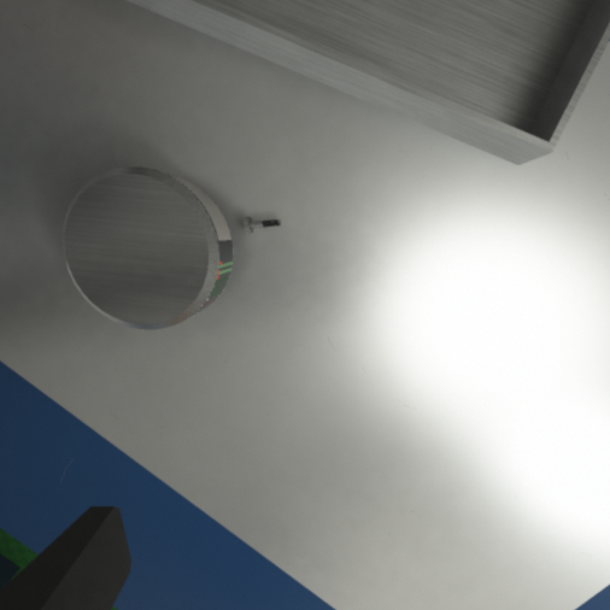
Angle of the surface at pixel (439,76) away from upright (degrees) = 90
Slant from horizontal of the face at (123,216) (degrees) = 0
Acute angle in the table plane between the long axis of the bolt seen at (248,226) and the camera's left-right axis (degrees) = 5
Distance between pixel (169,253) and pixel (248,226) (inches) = 1.8
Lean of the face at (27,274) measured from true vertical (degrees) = 90
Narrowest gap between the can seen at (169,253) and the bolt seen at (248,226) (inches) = 0.4
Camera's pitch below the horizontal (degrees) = 78
